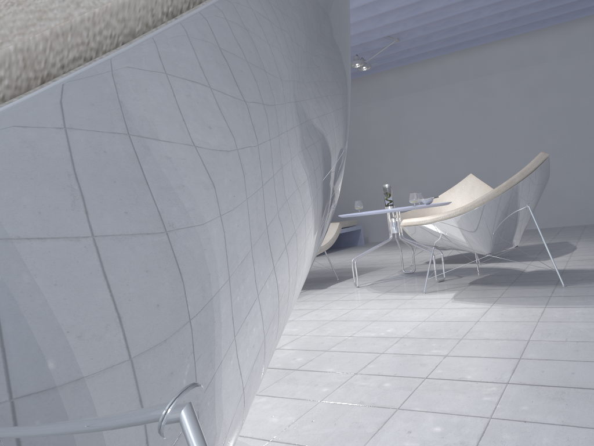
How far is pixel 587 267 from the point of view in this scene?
3.38 metres

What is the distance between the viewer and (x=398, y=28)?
225 inches

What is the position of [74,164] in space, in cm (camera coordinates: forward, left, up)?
(19, 8, 2)

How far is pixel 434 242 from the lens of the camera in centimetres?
311

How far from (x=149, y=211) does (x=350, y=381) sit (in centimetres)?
161

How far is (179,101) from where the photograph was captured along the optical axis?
0.22 m

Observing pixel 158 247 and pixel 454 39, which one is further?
pixel 454 39

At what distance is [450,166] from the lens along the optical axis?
7.36 metres

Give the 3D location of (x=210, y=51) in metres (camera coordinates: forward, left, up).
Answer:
(0.22, 0.04, 0.07)

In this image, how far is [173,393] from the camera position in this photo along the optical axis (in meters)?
0.31

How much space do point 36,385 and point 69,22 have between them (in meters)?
0.15

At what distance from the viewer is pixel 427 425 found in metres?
1.33

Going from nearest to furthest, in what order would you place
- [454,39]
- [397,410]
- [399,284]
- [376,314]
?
[397,410], [376,314], [399,284], [454,39]

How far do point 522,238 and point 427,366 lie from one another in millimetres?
4460

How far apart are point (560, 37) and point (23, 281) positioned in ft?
24.9

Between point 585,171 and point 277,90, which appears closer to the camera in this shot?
point 277,90

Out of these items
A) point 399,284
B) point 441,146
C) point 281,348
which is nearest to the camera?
point 281,348

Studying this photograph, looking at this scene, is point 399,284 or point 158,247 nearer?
point 158,247

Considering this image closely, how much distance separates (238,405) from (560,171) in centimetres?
713

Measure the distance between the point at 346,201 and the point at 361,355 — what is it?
6319mm

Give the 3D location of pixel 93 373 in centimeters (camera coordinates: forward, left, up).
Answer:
(24, 10, -7)

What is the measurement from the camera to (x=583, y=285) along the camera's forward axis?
9.28 ft

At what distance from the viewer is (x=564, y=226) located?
6.67m
